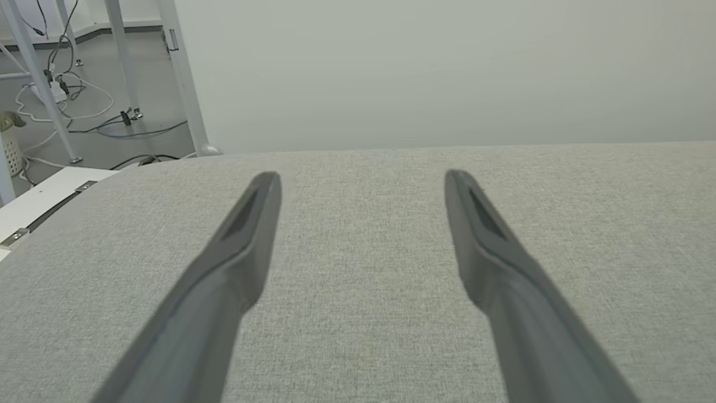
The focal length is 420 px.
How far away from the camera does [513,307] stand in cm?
7.5

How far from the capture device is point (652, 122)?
664 mm

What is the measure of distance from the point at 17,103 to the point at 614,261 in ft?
7.750

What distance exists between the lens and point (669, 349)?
0.789ft

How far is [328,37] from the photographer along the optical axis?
0.620 meters

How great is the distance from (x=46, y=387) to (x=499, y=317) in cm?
28.4

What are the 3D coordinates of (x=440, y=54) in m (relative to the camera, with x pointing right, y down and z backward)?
(0.129, -0.229, -0.621)

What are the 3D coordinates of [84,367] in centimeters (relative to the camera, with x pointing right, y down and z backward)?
(-16.7, 10.2, -25.5)

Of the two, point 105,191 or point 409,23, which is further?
point 409,23

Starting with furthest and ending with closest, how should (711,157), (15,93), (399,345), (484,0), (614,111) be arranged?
1. (15,93)
2. (614,111)
3. (484,0)
4. (711,157)
5. (399,345)

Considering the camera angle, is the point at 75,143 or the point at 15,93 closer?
the point at 75,143

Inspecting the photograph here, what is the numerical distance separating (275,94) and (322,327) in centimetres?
51.0

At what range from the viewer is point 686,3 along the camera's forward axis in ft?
1.811

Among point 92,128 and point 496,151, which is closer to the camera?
point 496,151

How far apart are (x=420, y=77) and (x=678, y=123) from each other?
1.414 ft

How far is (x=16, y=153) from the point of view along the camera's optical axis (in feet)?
3.979

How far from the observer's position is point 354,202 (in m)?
0.373

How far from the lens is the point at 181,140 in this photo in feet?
4.533

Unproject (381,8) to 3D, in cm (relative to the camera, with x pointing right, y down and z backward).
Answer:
(3.6, -28.8, -58.6)

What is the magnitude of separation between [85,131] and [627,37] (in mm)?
1692

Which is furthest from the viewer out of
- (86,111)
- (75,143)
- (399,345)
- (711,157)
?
(86,111)

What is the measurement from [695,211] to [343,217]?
0.288 metres

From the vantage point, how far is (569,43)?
23.54 inches
